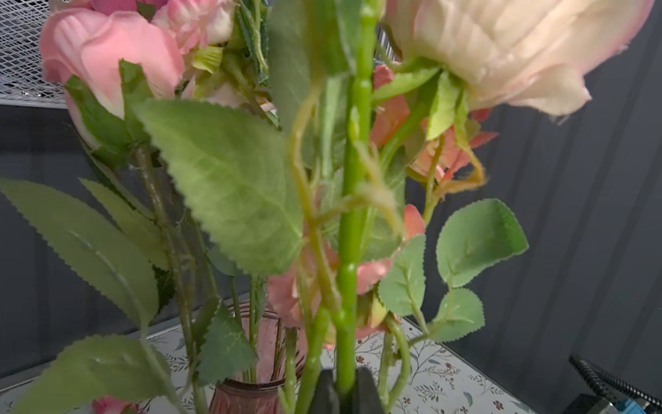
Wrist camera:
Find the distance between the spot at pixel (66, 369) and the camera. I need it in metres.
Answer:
About 0.131 m.
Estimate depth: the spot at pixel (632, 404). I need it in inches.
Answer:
Roughly 8.7 in from the viewpoint.
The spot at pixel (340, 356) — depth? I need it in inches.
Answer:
About 3.3 in.
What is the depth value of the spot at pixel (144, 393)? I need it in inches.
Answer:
About 5.7 in from the camera.
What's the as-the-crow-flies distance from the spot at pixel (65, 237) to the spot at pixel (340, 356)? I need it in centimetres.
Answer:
The distance is about 11.6 cm.
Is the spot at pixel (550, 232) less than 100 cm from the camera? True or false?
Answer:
true
